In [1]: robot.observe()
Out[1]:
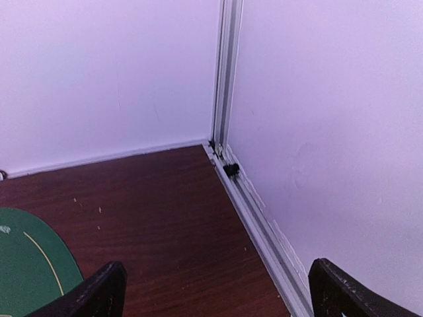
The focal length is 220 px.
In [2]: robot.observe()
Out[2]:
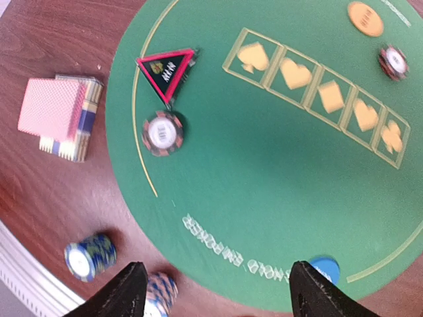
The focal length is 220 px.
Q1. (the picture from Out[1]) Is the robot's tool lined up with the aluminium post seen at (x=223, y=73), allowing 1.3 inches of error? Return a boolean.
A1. False

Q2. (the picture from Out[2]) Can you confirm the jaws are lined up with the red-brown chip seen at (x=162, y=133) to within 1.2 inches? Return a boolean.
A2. False

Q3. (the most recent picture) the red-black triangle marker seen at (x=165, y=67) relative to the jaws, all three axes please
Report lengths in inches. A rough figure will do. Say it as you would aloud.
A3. Left: two inches; up: three inches; forward: six inches

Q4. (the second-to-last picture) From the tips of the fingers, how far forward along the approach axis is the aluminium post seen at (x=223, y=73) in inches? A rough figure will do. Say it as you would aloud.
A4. Sixteen inches

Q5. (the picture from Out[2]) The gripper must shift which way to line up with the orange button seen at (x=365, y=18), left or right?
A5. Right

